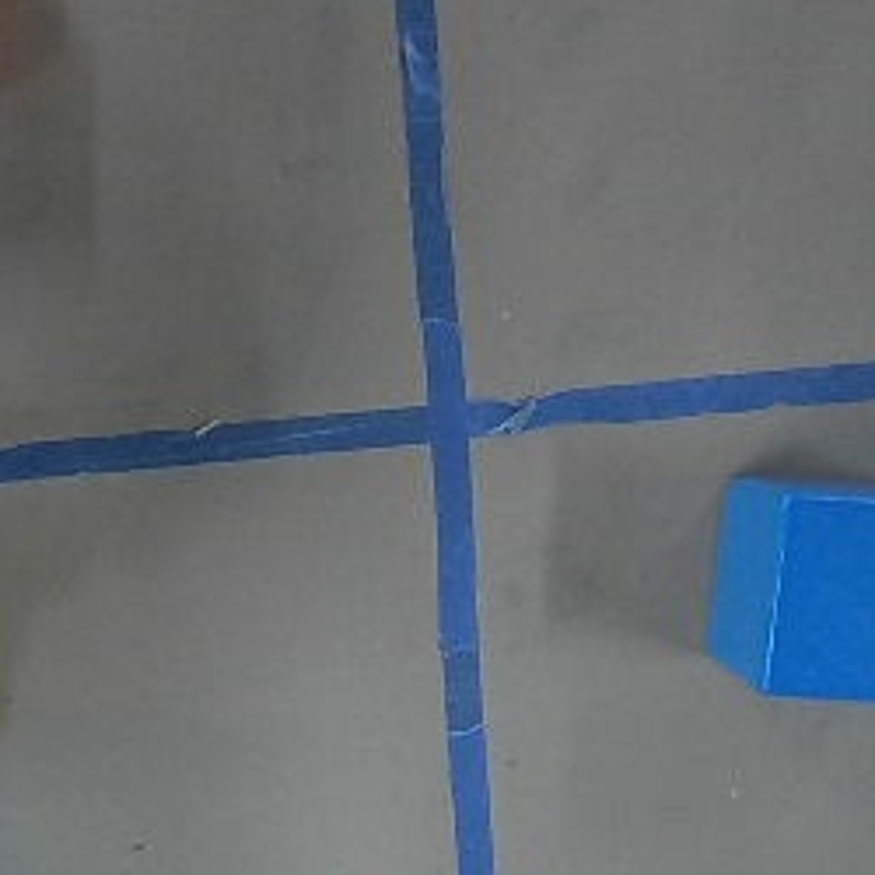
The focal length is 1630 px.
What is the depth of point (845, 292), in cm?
41.9
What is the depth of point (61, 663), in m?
0.443
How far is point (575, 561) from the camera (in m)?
0.434
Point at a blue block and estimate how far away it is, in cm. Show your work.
Location: (848, 589)
Endpoints: (836, 697), (859, 492)
Size in the image = sqrt((859 - 836)^2 + (697 - 492)^2) = 206 px
Actual size: about 4.9 cm
Depth = focal length * actual size / size in the image = 1630 * 4.9 / 206 = 38.8 cm
